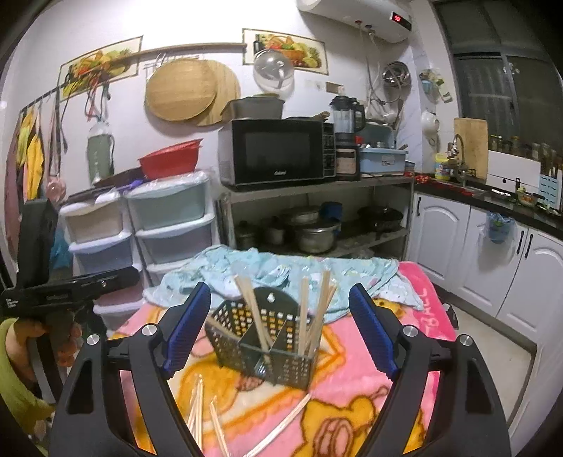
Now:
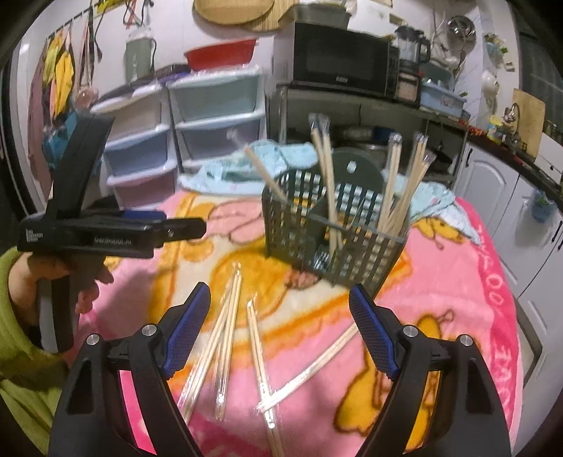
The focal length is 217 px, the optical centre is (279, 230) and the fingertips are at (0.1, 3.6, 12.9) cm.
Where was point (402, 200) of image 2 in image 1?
[315, 318]
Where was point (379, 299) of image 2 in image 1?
[313, 390]
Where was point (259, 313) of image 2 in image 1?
[219, 409]
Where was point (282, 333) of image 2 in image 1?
[237, 422]
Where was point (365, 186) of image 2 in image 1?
[285, 311]
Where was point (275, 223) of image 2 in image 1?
[220, 344]
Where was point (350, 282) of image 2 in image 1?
[286, 382]
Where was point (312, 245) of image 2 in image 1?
[250, 360]
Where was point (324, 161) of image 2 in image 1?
[248, 297]
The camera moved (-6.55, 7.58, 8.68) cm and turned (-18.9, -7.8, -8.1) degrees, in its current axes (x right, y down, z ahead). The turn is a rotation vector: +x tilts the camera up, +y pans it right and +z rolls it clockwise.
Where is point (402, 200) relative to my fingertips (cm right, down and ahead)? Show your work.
Same point in image 1: (315, 318)
Lens distortion: too large to triangulate
Depth ≈ 23.0 cm
Right of the camera ≈ 14.9 cm
Down from the camera ≈ -3.7 cm
Offset = (right, down, depth) − fingertips = (14.9, -3.7, 23.0) − (0.1, 3.6, 12.9) = (14.8, -7.3, 10.1) cm
Would closing now pinch that exact spot? no
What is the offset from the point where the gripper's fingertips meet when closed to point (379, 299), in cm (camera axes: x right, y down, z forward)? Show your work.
Same point in image 1: (313, 390)
Lens distortion: too large to triangulate
Depth ≈ 26.0 cm
Right of the camera ≈ 13.6 cm
Down from the camera ≈ 9.3 cm
Offset = (right, down, depth) − fingertips = (13.6, 9.3, 26.0) − (0.1, 3.6, 12.9) = (13.5, 5.7, 13.1) cm
Would closing now pinch that exact spot? no
